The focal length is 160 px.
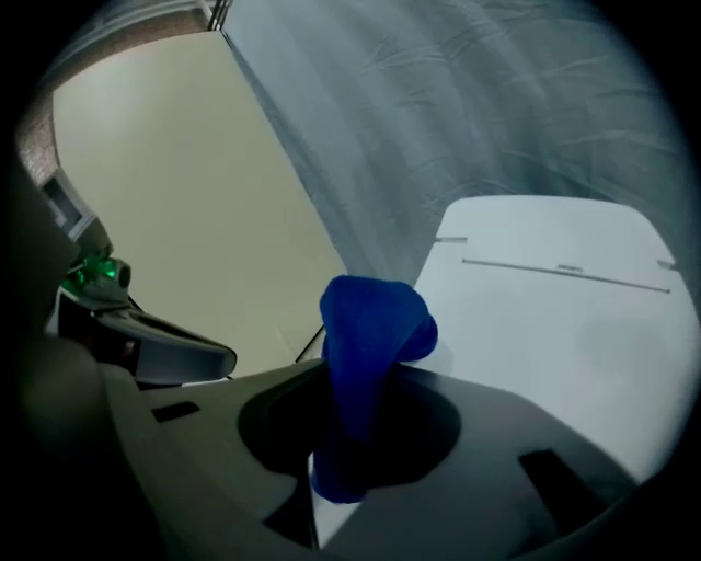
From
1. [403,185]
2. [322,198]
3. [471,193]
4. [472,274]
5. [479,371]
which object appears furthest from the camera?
[322,198]

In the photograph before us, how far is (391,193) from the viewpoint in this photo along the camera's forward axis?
1.614ft

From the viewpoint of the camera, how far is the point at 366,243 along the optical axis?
76.3cm

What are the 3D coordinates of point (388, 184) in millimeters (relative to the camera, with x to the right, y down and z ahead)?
(116, -294, 477)

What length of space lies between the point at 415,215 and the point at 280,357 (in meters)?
0.842

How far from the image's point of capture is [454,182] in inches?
13.50

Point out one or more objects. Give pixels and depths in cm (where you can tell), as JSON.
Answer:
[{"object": "cloth", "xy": [367, 340], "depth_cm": 7.8}, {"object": "lid", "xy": [569, 328]}]

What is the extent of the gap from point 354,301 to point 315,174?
74.5cm

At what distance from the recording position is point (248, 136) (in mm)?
512

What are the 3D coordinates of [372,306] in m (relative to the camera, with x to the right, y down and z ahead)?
(0.012, 0.016, 0.091)

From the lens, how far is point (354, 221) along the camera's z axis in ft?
2.333

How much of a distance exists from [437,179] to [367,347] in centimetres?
46.4

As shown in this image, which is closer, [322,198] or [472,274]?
[472,274]

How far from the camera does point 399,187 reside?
45.9 cm

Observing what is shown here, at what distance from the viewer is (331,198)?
0.705 meters

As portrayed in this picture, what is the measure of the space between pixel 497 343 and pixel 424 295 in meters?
0.092

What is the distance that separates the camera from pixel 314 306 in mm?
862

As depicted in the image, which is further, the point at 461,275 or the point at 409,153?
the point at 409,153
